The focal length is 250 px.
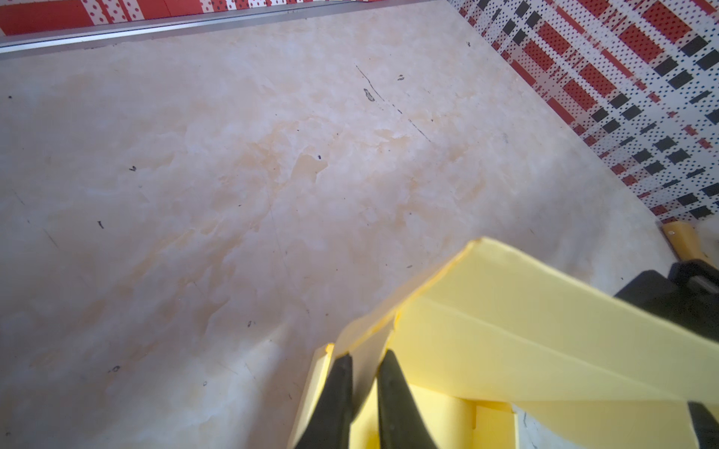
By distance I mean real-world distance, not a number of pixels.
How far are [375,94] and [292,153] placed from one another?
0.155 metres

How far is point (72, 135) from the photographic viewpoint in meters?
0.202

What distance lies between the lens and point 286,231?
228 millimetres

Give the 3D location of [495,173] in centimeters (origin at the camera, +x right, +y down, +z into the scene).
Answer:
(18.6, -6.5, 36.2)

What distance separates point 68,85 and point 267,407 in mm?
299

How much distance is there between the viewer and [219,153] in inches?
9.31

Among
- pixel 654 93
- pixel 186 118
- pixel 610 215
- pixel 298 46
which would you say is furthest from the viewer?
pixel 654 93

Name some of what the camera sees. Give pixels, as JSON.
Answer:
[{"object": "box", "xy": [525, 330]}]

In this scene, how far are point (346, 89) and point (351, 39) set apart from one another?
0.107 meters

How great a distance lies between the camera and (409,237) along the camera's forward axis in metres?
0.269

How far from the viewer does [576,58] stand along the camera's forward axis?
500mm

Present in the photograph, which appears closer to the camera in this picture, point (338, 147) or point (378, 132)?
point (338, 147)

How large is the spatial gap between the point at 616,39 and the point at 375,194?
54.9 centimetres

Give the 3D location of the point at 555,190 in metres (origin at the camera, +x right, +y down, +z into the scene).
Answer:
(0.300, -0.046, 0.398)

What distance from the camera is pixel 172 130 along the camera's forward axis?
0.757 ft

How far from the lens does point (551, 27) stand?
1.648ft

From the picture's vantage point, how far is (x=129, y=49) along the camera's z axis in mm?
250

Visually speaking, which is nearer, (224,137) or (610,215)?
(224,137)
